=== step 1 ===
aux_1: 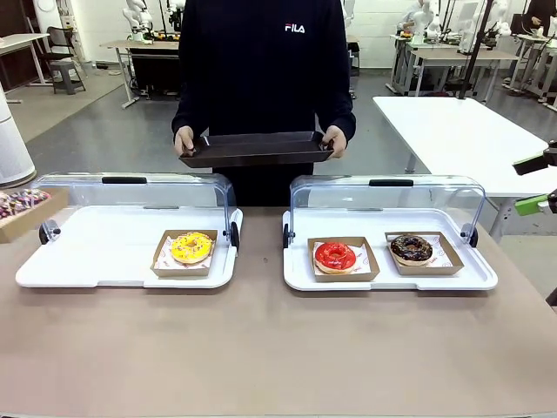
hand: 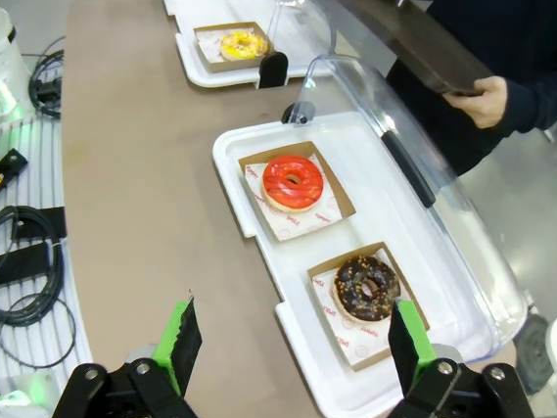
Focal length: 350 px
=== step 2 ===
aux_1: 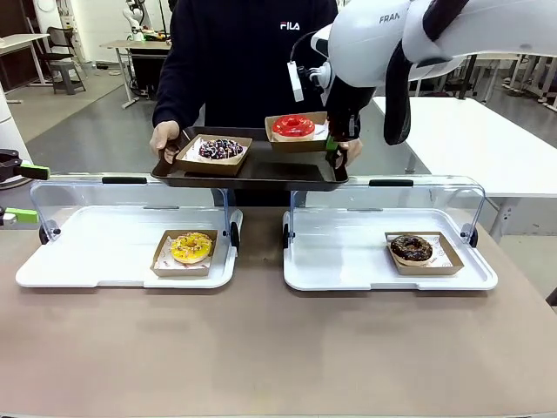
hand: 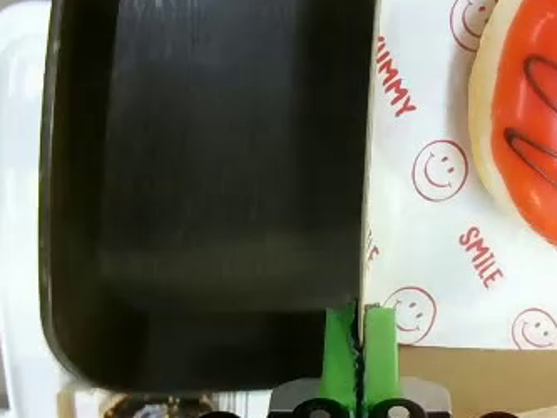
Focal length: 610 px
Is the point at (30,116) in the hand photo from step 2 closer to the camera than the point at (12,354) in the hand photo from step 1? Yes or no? yes
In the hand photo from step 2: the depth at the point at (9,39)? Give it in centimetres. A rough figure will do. 33 cm
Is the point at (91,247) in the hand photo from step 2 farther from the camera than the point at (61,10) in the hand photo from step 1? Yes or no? no
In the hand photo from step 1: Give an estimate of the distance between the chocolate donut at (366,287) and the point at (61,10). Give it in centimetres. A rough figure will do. 291 cm
